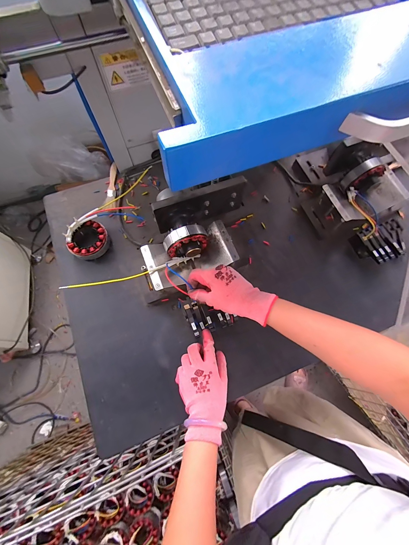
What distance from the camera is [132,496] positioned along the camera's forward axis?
0.695 meters

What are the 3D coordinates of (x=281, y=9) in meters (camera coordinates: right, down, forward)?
(0.085, -0.294, 0.257)

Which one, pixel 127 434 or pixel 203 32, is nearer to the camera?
pixel 203 32

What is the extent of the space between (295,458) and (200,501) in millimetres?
196

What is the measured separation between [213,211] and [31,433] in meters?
1.388

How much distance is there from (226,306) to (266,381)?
8.52 inches

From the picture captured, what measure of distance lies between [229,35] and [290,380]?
1230 mm

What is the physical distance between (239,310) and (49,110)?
4.007 ft

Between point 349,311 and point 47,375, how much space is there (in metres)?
1.361

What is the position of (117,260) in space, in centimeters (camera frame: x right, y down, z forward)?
(-19.9, -2.7, 52.9)

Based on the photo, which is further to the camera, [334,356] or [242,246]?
[242,246]

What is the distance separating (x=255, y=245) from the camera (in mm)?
550

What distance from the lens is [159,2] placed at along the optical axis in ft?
0.829

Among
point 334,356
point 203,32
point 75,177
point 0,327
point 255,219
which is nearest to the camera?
point 203,32

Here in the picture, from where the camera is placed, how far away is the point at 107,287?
1.644ft

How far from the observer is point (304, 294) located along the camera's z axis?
1.688ft

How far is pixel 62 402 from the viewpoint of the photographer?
1.127m

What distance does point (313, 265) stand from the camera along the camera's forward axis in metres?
0.534

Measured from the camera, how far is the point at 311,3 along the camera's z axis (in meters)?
0.262

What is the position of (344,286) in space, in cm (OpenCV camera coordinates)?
(31.9, 3.2, 52.5)

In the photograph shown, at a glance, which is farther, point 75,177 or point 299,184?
point 75,177

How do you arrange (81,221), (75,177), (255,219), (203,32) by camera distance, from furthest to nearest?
(75,177), (255,219), (81,221), (203,32)

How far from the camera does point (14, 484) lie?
2.100 feet
